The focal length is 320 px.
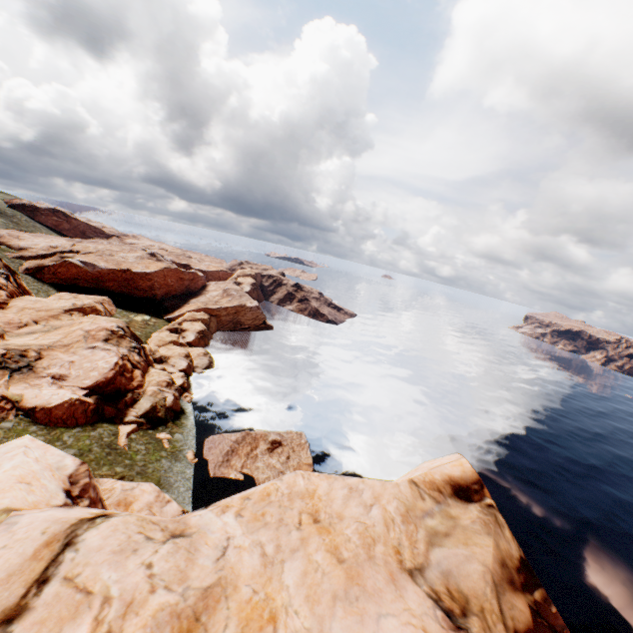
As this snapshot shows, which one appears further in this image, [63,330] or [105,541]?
[63,330]

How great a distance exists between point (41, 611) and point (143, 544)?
214cm

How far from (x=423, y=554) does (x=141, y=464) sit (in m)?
32.2

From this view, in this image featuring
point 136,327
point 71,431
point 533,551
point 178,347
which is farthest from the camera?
point 136,327

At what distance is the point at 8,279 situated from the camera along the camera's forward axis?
49.7 metres

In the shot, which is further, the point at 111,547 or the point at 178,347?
the point at 178,347

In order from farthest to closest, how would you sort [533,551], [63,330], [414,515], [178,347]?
[178,347]
[63,330]
[533,551]
[414,515]

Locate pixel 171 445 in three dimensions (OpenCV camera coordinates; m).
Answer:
(-17.01, 15.24, 37.42)

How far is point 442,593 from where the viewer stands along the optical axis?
8992 millimetres

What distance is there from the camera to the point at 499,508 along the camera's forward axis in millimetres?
41237

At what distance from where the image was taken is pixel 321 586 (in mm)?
8278

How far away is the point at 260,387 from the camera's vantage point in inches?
2245

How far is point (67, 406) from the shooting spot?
109 feet

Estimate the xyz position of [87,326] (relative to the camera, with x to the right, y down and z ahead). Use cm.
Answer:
(-3147, 156, 4397)

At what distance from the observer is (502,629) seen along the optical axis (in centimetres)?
888

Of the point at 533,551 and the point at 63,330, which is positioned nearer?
the point at 533,551

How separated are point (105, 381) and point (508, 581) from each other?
40.9m

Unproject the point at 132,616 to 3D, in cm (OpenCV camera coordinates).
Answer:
(-351, 573, 609)

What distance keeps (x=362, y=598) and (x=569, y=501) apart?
181 ft

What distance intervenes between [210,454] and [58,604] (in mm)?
35428

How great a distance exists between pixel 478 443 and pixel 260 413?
3825cm

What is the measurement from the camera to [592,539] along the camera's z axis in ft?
130

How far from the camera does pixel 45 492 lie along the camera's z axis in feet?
35.2
